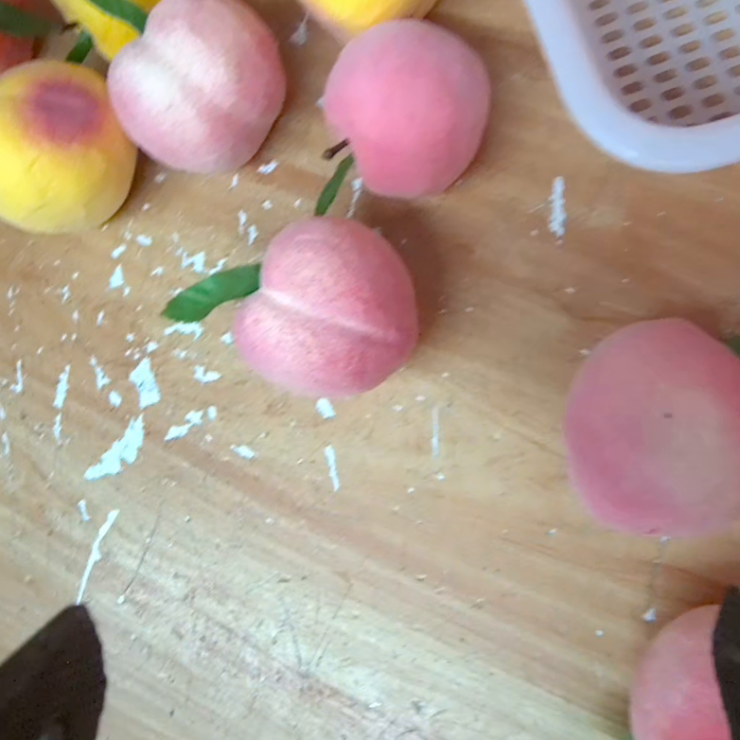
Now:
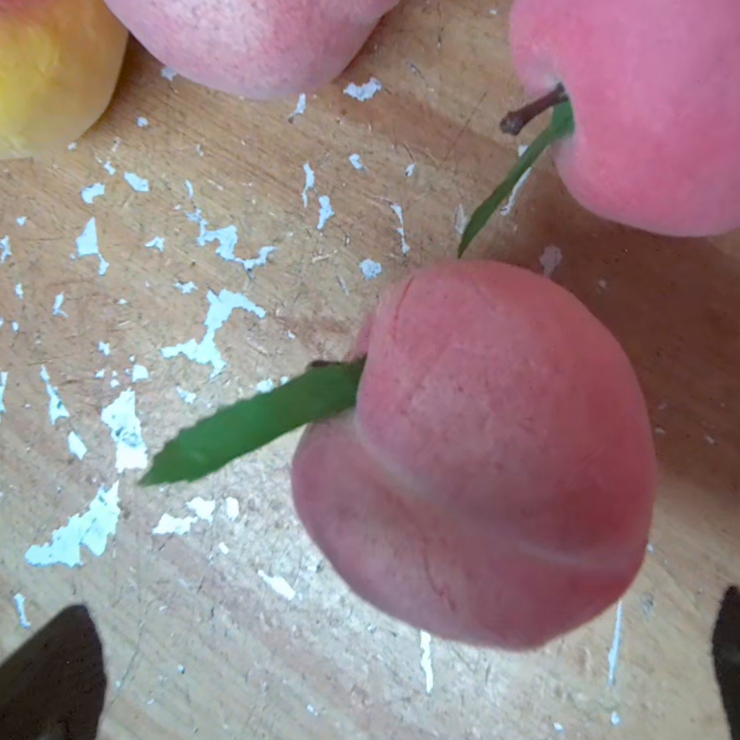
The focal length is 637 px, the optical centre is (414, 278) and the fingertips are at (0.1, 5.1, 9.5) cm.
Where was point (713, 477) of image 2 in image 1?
[473, 329]
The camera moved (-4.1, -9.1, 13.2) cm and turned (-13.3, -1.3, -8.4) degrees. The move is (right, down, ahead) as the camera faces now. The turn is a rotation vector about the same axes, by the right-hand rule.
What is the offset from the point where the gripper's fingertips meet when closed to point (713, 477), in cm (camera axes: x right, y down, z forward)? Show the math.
In image 1: (473, 329)
Lens distortion: small
With the camera's turn undone = (473, 329) rotated by (13.3, 1.3, 8.4) degrees = (491, 190)
Disparity in y = 190 - 477 = -287 px
Pixels from centre = 190 - 278 = -88 px
Depth = (focal length * move down - pixels from centre * move ahead) / disparity = (637 * (-9.1) - (-88) * 13.2) / (-287) = (-5796.7 - (-1161.6)) / (-287) = -4635.1 / (-287) = 16.2 cm
Right of the camera ~ 7.6 cm
Down from the camera ~ 4.7 cm
Offset = (right, down, depth) - fingertips = (7.6, 4.7, 16.2) - (0.1, 5.1, 9.5) = (7.5, -0.4, 6.7) cm
Between the fingers? no
